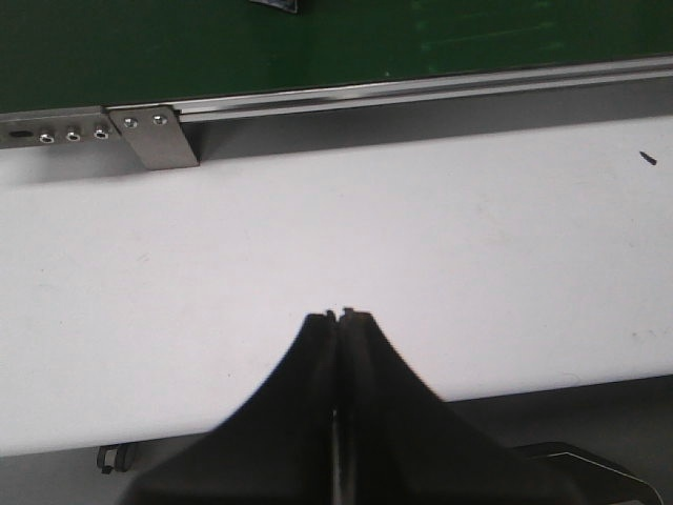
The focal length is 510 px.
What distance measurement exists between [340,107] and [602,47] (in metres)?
0.154

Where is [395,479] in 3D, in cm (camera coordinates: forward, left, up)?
(6.0, -0.7, -2.9)

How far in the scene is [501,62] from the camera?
0.965ft

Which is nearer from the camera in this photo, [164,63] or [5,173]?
[164,63]

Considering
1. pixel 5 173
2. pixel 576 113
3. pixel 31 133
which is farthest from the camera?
pixel 576 113

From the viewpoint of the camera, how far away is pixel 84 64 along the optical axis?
28.7cm

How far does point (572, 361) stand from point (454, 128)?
6.57 inches

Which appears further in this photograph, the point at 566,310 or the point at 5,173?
the point at 5,173

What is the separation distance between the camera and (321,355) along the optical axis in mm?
99

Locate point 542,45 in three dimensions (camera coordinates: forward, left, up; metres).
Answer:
(0.299, -0.118, 0.105)

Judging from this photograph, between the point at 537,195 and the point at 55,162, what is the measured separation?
319 millimetres

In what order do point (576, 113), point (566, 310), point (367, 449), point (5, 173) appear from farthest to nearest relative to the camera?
point (576, 113)
point (5, 173)
point (566, 310)
point (367, 449)

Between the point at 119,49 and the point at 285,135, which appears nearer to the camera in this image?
the point at 119,49

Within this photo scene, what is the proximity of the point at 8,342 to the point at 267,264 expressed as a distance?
0.155 meters

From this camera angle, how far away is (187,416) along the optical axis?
29.1cm

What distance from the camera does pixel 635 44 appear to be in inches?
11.83

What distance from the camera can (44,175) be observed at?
0.339 meters

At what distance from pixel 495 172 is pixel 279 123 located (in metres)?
0.151

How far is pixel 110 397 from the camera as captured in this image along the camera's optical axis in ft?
0.964

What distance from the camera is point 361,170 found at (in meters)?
0.347

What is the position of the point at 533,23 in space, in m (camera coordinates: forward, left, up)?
(0.305, -0.115, 0.120)

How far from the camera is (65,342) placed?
0.303 metres

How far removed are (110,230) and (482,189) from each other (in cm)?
24.1
